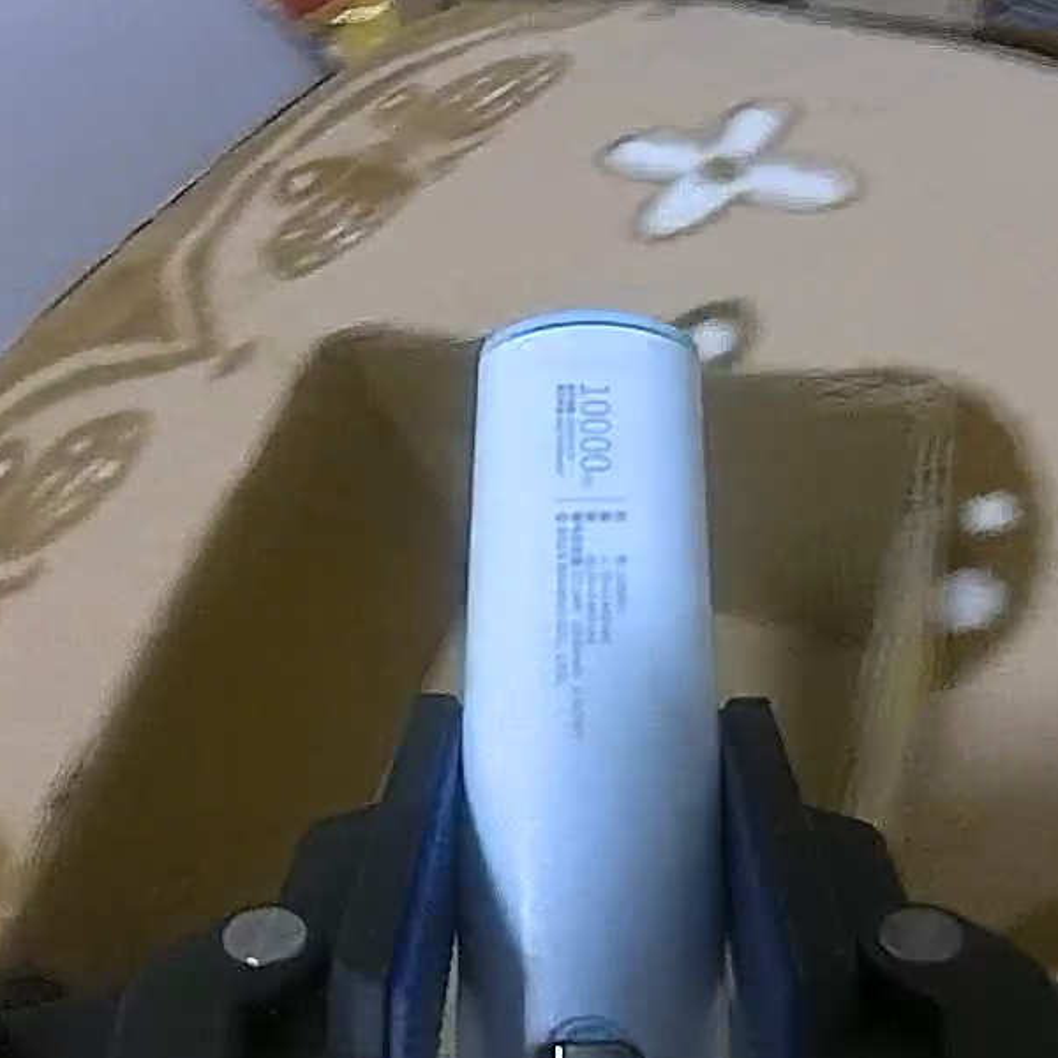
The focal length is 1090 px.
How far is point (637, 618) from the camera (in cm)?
11.0
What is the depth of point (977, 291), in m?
0.357
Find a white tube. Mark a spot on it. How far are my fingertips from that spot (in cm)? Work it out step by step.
Where the fingertips would meet: at (592, 751), depth ≈ 12.9 cm
White tube: at (595, 882), depth ≈ 9.6 cm
Forward = object depth − fingertip depth = 9.6 − 12.9 = -3.3 cm
Right of the fingertips ≈ 0.0 cm
Down from the fingertips ≈ 0.4 cm
Distance = √(forward² + right² + down²) = √((-3.3)² + 0.0² + 0.4²) = 3.3 cm
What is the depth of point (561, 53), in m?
0.552
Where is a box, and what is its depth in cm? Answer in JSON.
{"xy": [311, 612], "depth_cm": 25.5}
